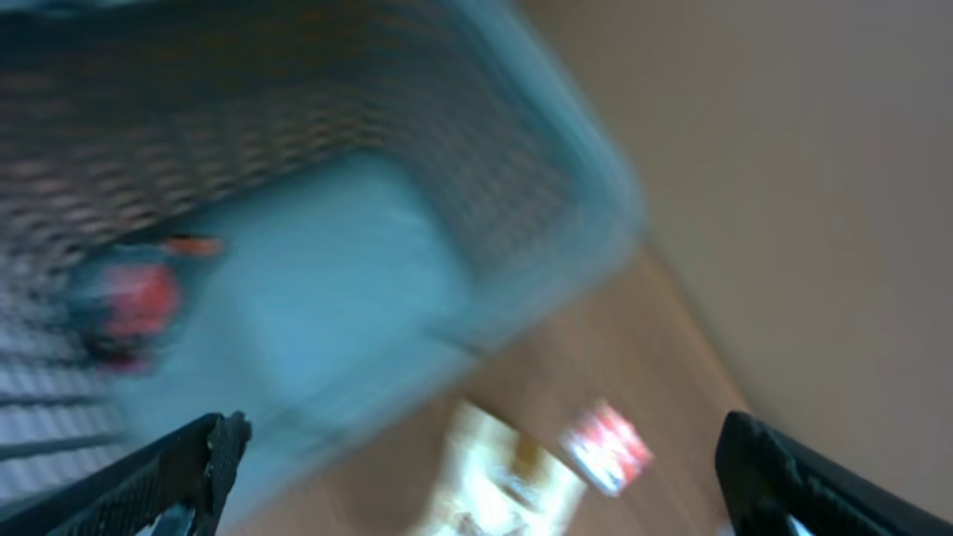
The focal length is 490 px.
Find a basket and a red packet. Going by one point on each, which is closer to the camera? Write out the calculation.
Basket: pixel (189, 106), depth ~ 39.4 cm
Red packet: pixel (603, 444), depth ~ 57.9 cm
Compare the depths: 39.4 < 57.9
Closer to the camera: basket
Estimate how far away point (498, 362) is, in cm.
57.7
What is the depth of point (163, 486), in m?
0.07
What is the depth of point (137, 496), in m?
0.07
